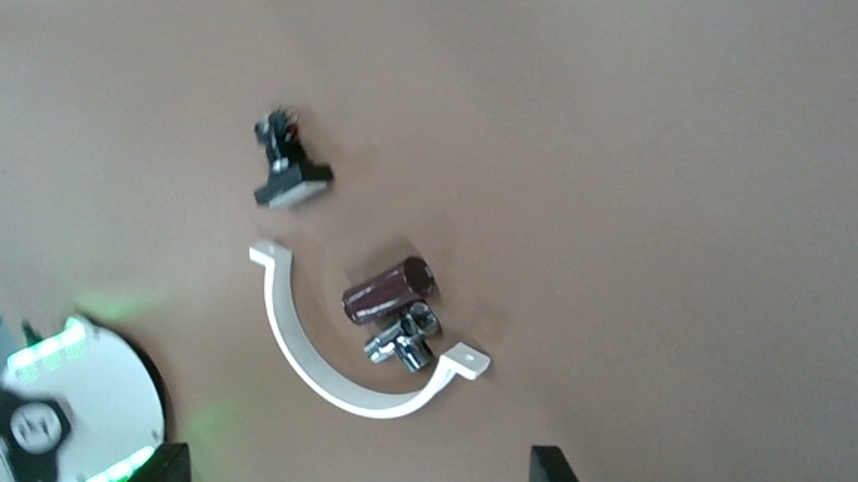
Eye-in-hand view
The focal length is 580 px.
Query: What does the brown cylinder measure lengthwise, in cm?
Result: 7 centimetres
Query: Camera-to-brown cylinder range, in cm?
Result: 38 centimetres
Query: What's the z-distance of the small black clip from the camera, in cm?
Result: 39 centimetres
